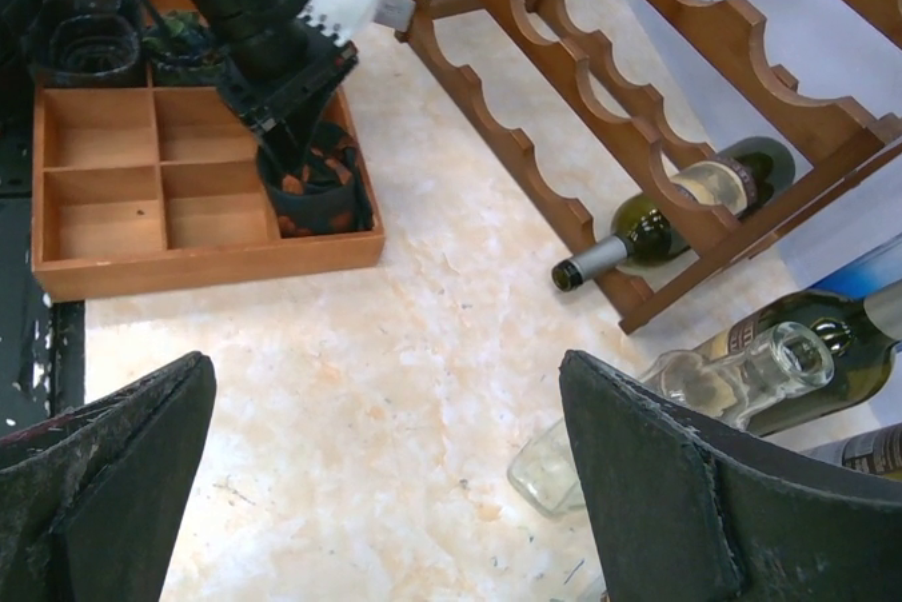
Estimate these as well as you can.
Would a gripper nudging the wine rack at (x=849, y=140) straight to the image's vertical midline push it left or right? Left.
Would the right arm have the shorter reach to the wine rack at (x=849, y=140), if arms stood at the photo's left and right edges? Yes.
